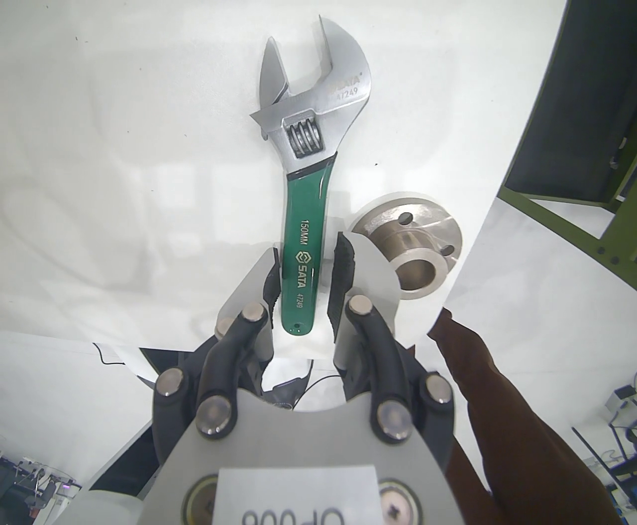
If I'm looking through this camera, how far away is point (62, 391) (mm)? Leave out the unit.
1457
Please give distance of the table near (125, 149) from the wrench near (306, 209). (Unit: mm) Leave out the unit.
85
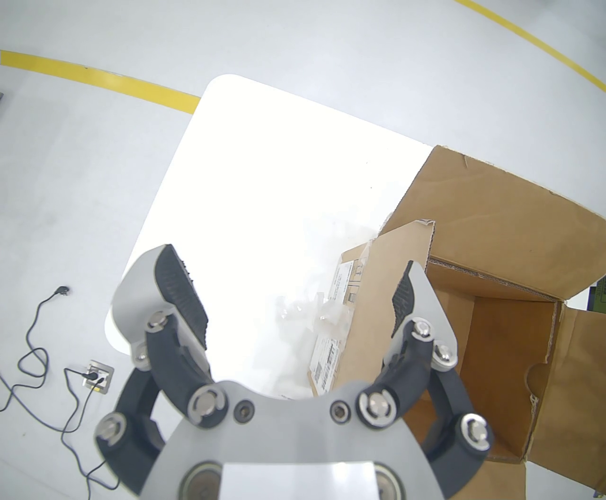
If I'm looking through this camera, how far away is the floor socket near (96, 376) (mm)? Leave out the unit.
930
Please give distance of the floor socket near (96, 376) from point (261, 278). (Unit: mm) Leave out the unit.
1073
